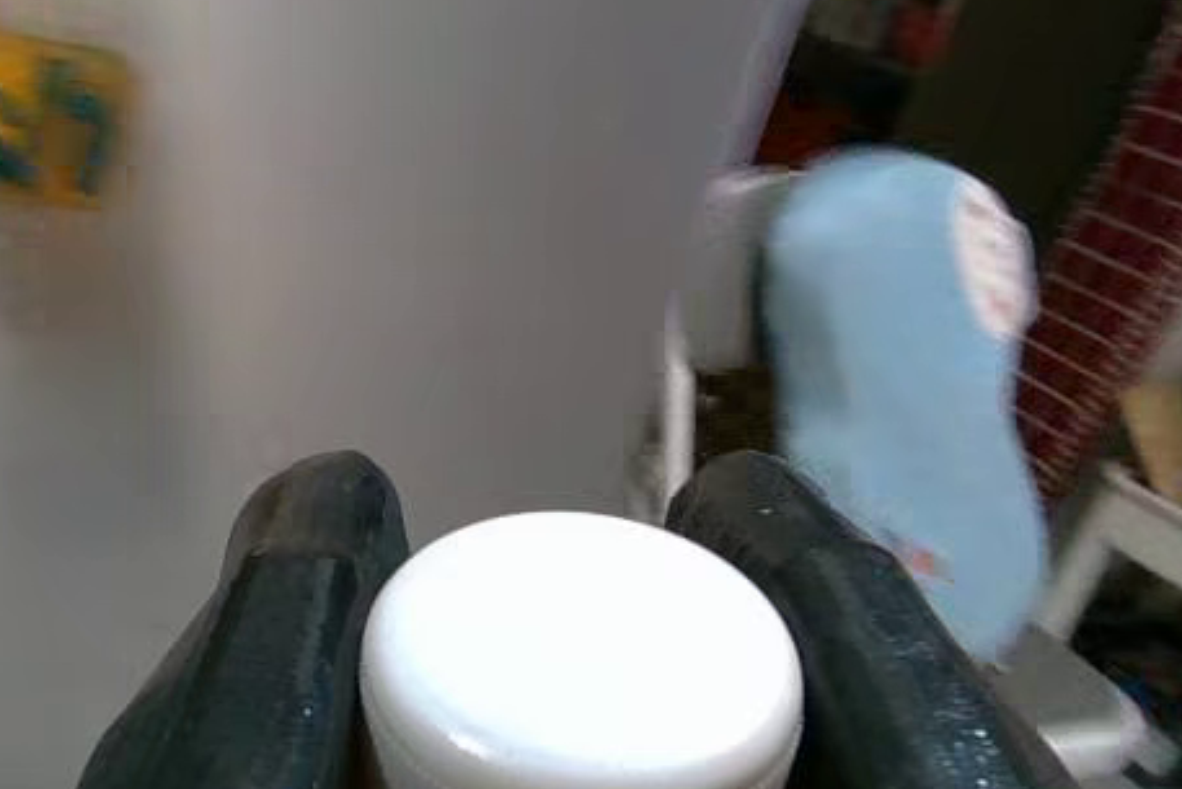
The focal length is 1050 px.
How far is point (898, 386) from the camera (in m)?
0.924
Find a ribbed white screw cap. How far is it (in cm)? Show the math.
Pixel: (580, 689)
Opposite edges: (371, 747), (795, 747)
Size in pixels = 795 - 371 = 424 px
True size ~ 2.5 cm
Depth = focal length * true size / size in pixels = 1050 * 2.5 / 424 = 6.2 cm
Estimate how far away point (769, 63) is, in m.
0.388
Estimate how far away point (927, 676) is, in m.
0.063
